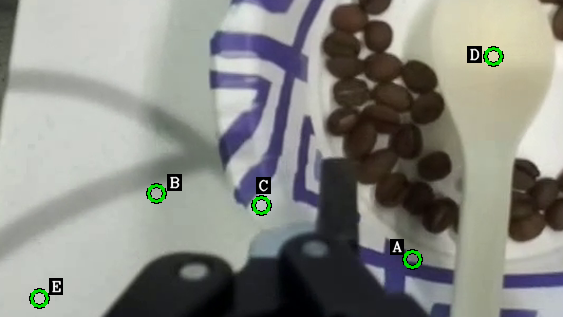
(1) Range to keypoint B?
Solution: 213 mm.
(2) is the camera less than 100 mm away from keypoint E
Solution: Nope.
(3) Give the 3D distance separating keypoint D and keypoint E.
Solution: 135 mm.
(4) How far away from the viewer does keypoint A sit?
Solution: 213 mm.
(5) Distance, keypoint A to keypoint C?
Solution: 54 mm.
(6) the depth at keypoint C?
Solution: 183 mm.
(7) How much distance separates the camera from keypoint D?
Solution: 199 mm.
